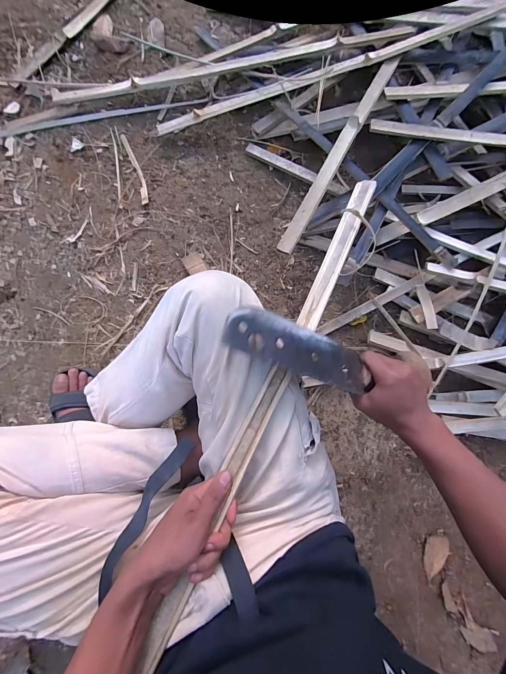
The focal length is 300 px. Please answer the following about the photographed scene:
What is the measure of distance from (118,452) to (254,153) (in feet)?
2.441

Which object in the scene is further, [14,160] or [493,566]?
[14,160]

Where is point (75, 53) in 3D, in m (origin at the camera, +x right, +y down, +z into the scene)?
(-0.449, -0.721, 0.749)

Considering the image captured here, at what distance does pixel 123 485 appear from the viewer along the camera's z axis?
41.9cm

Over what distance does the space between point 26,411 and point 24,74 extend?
2.680 feet

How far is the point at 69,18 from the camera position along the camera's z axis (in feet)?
2.492

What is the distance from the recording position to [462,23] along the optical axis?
0.718 metres

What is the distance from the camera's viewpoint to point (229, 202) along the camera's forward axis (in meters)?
0.739

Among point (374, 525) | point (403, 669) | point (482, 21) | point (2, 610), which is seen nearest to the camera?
point (403, 669)

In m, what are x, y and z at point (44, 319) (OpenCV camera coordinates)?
(-0.461, -0.038, 0.652)

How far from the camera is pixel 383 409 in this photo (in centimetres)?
39.4

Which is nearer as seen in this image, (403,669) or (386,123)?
(403,669)

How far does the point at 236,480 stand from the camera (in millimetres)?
348

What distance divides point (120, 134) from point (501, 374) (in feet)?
3.523

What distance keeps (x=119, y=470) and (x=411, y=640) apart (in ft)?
2.360

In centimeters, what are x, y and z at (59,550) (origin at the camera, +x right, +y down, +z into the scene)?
(-22.5, 24.9, 34.4)

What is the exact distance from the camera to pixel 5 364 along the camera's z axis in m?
0.638

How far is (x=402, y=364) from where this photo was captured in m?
0.392

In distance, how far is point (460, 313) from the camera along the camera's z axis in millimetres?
703

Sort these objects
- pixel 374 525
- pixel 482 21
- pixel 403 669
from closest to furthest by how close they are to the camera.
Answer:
pixel 403 669
pixel 374 525
pixel 482 21

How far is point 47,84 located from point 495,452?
1.417 metres

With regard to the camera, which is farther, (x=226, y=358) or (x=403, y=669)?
(x=226, y=358)

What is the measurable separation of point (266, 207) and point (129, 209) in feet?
1.094
